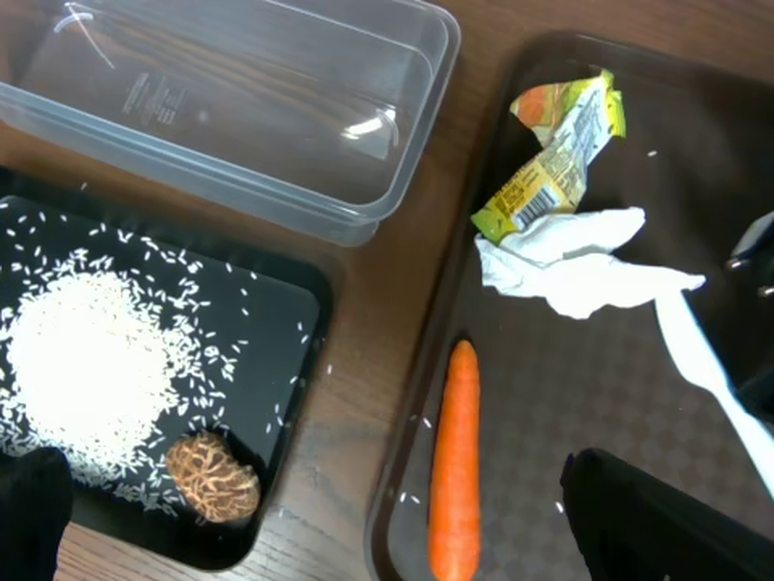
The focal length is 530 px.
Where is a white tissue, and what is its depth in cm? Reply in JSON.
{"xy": [552, 263], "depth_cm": 32.7}
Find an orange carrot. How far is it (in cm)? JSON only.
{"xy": [455, 535], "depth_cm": 30.0}
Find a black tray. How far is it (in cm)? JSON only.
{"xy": [212, 547], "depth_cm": 32.1}
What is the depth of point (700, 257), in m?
0.35
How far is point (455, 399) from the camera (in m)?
0.33
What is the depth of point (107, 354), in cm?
35.3
